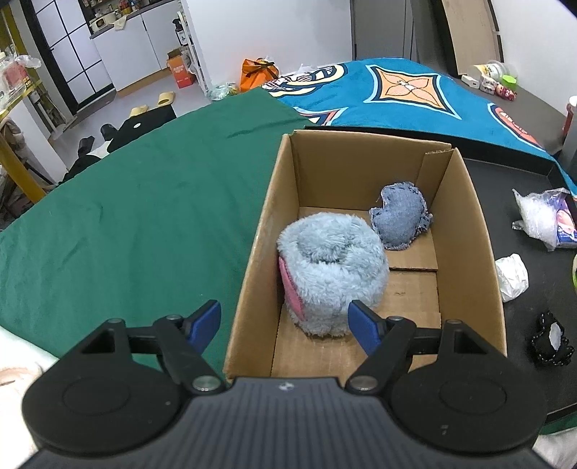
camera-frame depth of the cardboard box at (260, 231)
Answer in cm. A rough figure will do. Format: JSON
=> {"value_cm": 16}
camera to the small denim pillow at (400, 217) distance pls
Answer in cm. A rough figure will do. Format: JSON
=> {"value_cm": 22}
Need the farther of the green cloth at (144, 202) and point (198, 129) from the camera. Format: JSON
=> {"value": "point (198, 129)"}
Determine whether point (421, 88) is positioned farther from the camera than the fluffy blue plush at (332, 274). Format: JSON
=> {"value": true}
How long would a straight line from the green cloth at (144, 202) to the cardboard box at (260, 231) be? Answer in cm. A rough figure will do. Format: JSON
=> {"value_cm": 29}
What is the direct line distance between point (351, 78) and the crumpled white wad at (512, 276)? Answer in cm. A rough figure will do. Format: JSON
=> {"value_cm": 48}
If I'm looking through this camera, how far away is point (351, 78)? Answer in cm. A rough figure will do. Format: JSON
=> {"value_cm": 48}
